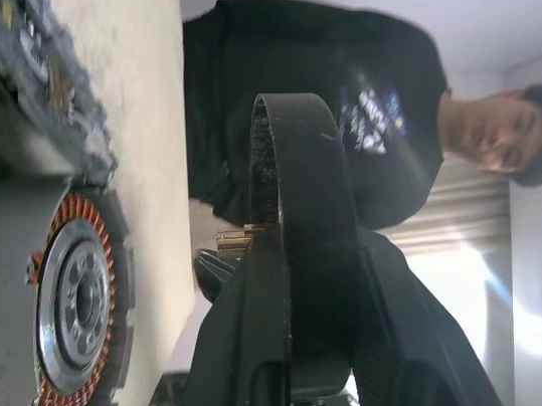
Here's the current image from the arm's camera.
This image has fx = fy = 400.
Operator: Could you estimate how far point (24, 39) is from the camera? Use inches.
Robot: 4.9 in
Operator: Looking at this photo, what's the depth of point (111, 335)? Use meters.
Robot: 0.170 m
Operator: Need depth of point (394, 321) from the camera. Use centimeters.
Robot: 6.3 cm
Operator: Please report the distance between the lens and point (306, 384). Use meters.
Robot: 0.079 m
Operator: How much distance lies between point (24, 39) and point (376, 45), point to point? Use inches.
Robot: 33.0 in
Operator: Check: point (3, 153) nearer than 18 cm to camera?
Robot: Yes
